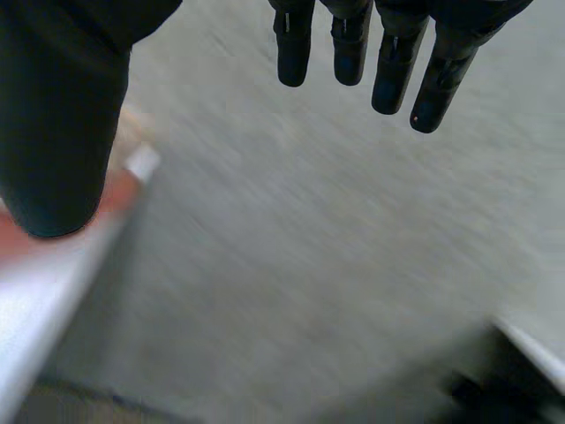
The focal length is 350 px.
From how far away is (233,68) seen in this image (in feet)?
1.945

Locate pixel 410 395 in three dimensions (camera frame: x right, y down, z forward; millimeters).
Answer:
(412, 587, 1088)

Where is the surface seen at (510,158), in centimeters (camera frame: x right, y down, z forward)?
(50.3, -11.0, 75.0)

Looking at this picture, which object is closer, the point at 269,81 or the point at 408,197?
the point at 269,81

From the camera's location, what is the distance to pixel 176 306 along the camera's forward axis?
2.646 feet

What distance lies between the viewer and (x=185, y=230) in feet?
2.358

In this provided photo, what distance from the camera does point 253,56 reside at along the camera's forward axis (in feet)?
1.933

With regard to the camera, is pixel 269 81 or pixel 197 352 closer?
pixel 269 81

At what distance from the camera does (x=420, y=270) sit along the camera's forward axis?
0.859 m

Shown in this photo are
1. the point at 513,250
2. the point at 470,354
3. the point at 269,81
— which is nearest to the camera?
the point at 269,81

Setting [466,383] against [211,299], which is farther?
[466,383]

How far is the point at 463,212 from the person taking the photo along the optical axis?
0.797m

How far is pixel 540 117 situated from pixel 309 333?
0.718m

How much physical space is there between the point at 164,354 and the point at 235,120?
0.616 meters

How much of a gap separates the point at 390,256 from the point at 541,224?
388 millimetres

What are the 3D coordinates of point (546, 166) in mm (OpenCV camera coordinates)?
(601, -96, 773)

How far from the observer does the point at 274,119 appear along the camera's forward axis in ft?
2.107

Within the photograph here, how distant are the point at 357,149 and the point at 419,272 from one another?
37.7 cm

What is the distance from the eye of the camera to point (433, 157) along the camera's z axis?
0.722m

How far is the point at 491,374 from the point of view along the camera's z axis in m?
1.095

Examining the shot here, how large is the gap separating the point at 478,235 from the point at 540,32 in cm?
43.7

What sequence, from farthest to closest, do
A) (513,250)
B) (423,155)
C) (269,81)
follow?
1. (513,250)
2. (423,155)
3. (269,81)

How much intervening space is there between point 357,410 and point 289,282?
22.95 inches
